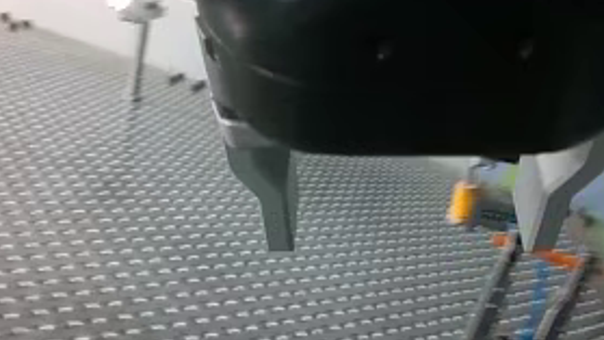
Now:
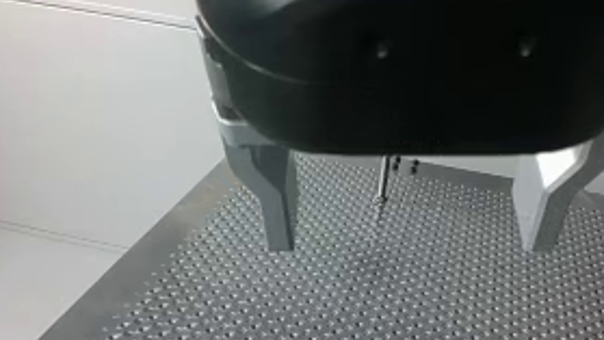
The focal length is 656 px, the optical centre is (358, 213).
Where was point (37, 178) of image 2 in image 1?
out of view
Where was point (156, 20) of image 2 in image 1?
out of view
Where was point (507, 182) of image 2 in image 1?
hidden
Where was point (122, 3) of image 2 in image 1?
out of view
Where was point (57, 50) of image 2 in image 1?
out of view
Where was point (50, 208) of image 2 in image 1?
out of view
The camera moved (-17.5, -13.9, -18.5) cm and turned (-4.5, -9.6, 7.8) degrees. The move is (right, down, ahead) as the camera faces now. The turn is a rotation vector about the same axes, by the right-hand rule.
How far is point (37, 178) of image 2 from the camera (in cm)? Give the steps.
Match in image 1: out of view, so can't triangulate
Estimated depth ≈ 187.6 cm
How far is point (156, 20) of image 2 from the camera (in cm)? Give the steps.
Match in image 1: out of view, so can't triangulate
Estimated depth ≈ 157.4 cm
